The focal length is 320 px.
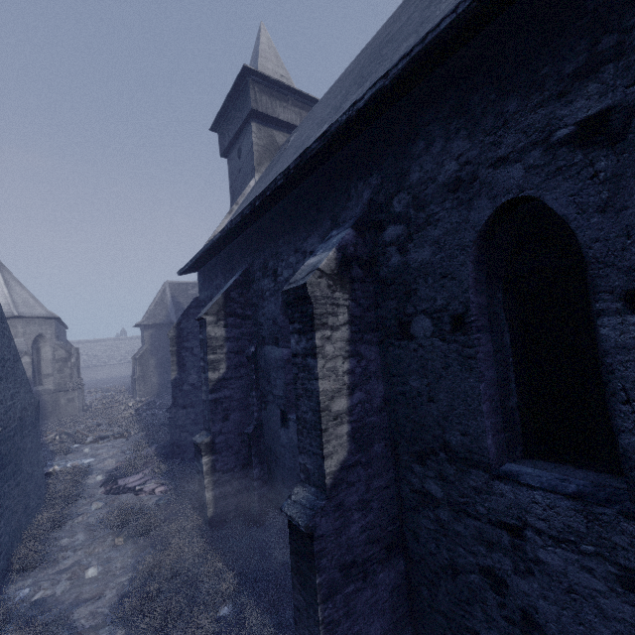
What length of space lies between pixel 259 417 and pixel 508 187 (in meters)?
6.89

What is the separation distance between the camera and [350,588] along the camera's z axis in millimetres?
3814

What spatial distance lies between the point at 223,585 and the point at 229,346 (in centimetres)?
448

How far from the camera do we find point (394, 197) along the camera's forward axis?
4.17 meters

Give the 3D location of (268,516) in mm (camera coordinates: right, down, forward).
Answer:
(-1173, 4753, 7586)

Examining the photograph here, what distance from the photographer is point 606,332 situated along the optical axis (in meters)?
2.50

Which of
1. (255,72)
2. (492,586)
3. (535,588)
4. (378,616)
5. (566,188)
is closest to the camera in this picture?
(566,188)

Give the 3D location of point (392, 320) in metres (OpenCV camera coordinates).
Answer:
(1.01, 0.05, 4.29)

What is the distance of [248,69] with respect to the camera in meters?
13.0

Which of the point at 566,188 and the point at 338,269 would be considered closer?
the point at 566,188

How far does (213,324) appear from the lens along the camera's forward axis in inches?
296

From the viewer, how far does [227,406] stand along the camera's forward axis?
7.48 m

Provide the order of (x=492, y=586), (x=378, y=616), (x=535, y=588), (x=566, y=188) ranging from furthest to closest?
(x=378, y=616)
(x=492, y=586)
(x=535, y=588)
(x=566, y=188)

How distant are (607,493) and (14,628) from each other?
7.94 meters

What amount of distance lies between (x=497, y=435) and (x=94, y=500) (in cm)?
1153

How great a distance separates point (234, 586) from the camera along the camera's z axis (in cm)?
536

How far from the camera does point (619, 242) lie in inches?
95.1

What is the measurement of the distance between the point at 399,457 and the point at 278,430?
3.58 m

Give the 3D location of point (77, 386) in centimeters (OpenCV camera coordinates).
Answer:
(-1757, 506, 2328)

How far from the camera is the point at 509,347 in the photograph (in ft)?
11.2

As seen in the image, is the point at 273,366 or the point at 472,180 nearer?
the point at 472,180

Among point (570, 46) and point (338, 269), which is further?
point (338, 269)

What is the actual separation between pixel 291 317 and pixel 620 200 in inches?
136
